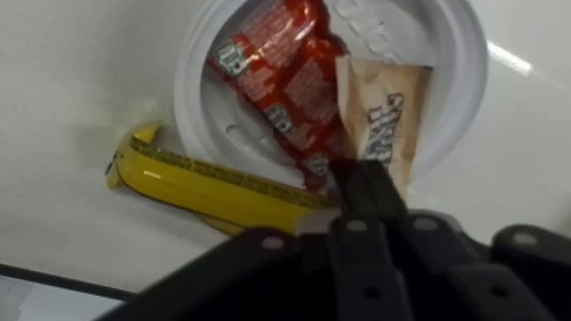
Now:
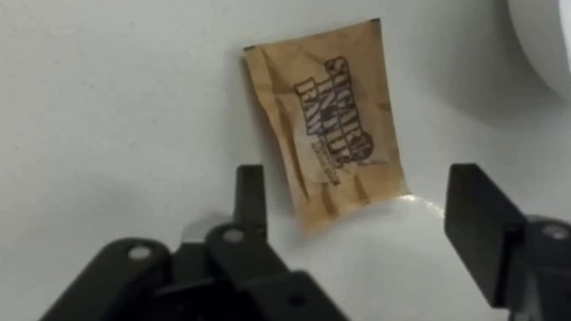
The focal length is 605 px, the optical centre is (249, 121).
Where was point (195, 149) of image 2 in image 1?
out of view
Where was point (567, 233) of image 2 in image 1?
on the gripper
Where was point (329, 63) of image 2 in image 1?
moved
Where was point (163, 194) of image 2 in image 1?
out of view
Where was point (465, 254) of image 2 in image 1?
on the gripper
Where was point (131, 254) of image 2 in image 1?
on the gripper
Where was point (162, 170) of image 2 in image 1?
out of view
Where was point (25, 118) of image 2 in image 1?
out of view
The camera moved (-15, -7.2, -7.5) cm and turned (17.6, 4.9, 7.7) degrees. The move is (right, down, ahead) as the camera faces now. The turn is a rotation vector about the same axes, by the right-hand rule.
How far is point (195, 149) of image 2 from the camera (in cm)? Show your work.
In image 1: out of view, so can't triangulate
Estimated depth ≈ 18.5 cm
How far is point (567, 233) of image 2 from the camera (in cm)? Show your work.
In image 1: it moves with the camera, so can't triangulate
Estimated depth ≈ 12.4 cm
